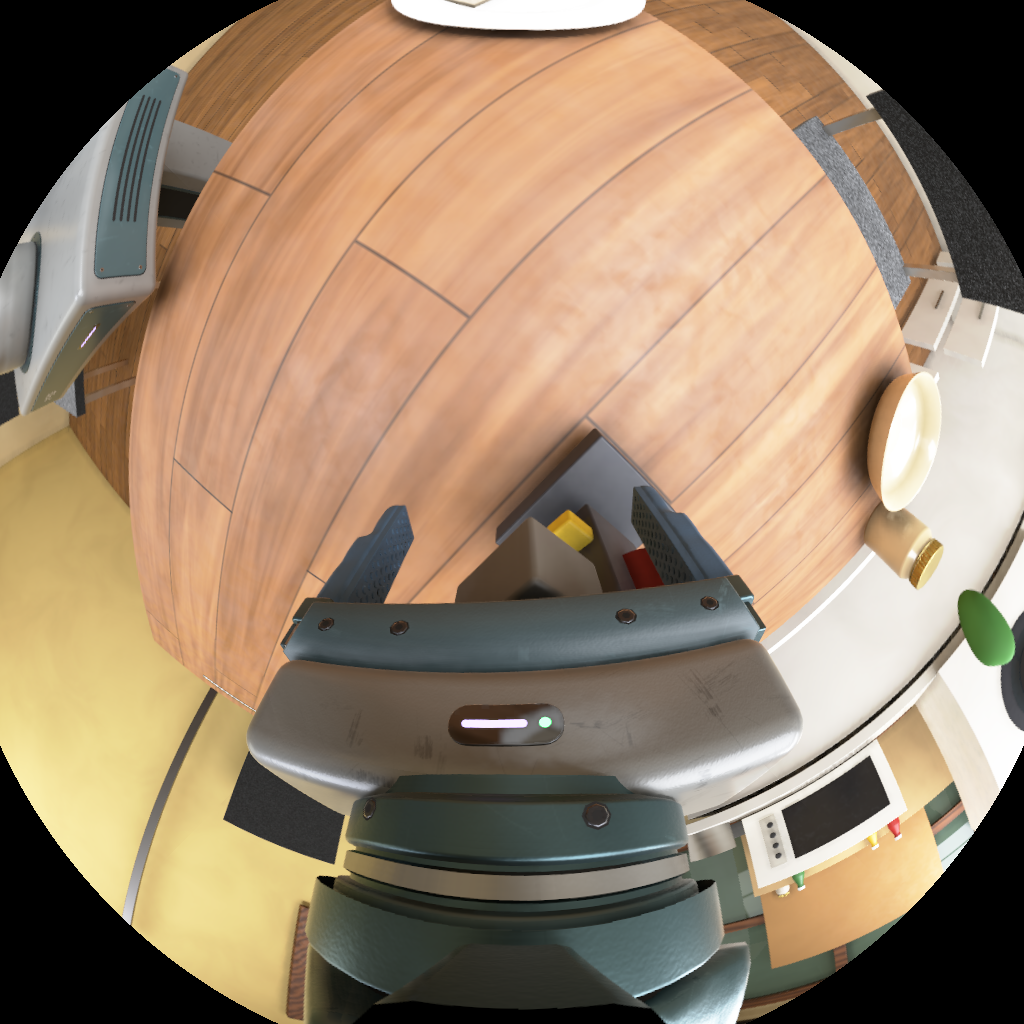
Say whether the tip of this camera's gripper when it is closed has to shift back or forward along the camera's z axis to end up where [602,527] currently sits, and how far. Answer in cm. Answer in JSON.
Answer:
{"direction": "forward", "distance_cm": 3.4}

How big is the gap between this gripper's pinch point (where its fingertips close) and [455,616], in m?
0.095

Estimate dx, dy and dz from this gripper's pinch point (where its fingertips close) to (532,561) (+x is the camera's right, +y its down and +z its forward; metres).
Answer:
(0.002, 0.014, -0.068)

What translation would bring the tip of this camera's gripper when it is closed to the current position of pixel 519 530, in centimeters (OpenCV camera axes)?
(-0.1, 0.6, -4.7)

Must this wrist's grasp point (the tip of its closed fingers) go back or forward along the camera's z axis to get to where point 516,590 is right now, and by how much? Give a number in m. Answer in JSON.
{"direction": "back", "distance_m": 0.071}

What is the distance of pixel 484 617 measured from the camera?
2.86 inches

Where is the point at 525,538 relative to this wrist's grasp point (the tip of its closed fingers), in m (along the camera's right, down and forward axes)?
(0.001, 0.008, -0.055)

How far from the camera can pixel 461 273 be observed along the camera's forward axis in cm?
18.9

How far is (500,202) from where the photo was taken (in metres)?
0.162

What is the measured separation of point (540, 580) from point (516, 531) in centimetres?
3.1

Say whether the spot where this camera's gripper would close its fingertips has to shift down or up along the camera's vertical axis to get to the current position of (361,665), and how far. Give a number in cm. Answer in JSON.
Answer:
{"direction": "down", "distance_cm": 3.2}

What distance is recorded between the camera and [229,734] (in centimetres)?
96.5

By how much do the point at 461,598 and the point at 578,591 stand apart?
4.5cm

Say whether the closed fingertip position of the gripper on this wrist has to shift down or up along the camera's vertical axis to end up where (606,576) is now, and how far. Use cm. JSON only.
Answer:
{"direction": "down", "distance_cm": 3.0}

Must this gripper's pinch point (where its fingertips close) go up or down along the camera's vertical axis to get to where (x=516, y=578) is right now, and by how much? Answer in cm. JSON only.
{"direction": "down", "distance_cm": 1.9}

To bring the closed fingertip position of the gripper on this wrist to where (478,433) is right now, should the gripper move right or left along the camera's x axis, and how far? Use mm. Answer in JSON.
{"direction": "left", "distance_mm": 29}

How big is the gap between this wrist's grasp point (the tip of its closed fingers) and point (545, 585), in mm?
76

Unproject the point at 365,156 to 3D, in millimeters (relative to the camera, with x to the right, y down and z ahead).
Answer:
(-108, -262, 133)

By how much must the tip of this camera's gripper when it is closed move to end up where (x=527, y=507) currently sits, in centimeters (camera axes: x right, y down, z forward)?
(0.7, -0.4, 7.6)

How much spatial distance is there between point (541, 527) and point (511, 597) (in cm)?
3.2
